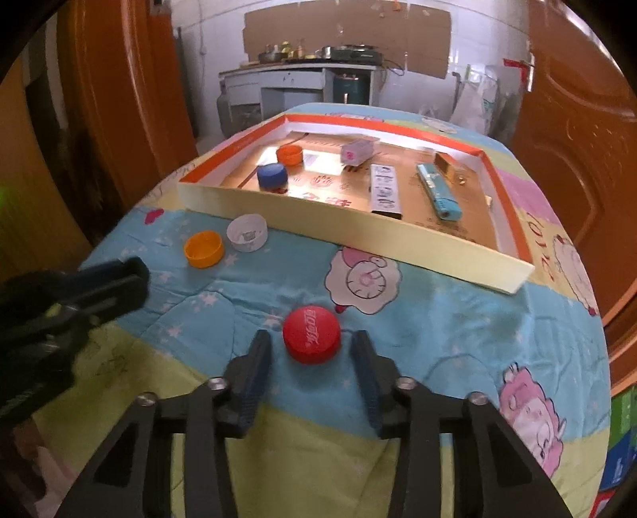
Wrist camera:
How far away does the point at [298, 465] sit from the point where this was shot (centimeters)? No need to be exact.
9 cm
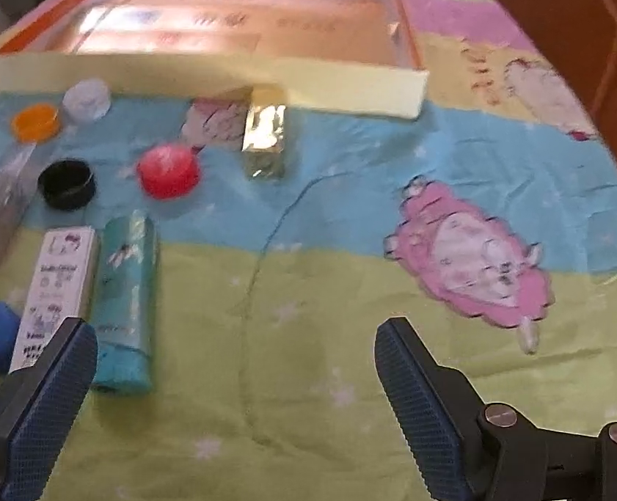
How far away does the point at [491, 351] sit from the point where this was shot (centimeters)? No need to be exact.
17 cm
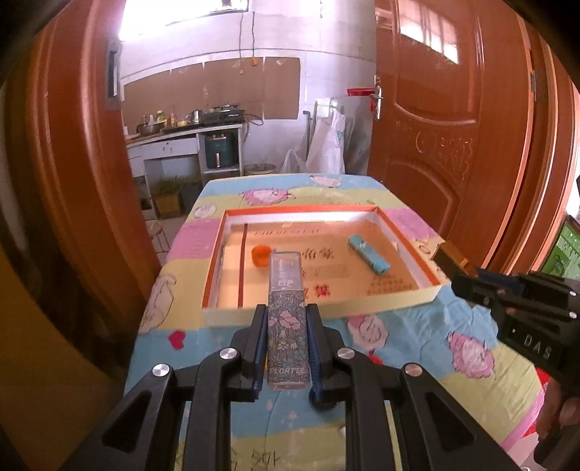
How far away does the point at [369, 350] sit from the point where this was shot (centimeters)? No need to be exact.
21 cm
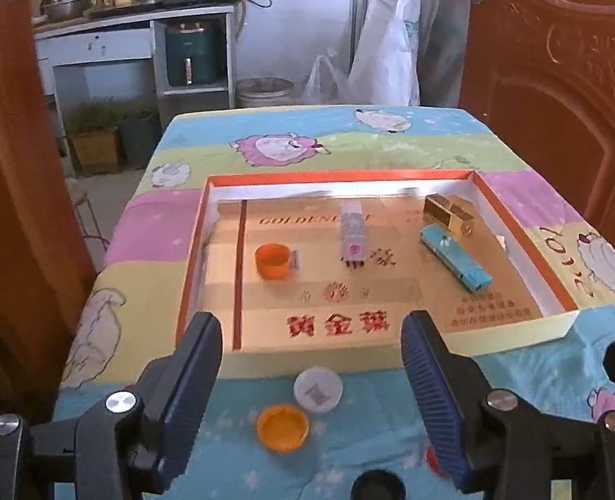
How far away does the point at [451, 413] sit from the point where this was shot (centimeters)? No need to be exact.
8 cm
